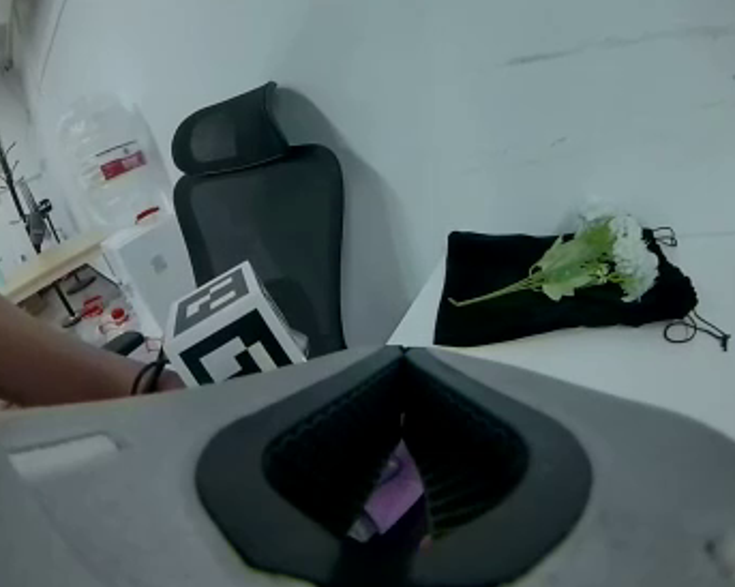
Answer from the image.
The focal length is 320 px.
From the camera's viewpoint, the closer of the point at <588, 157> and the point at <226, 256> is the point at <588, 157>.
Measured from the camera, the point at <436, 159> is 20 inches away.
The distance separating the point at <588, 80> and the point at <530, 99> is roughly 3 inches.
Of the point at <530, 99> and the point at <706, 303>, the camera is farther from the point at <530, 99>.
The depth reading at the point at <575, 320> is 14 inches.
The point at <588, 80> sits 12 inches from the camera.
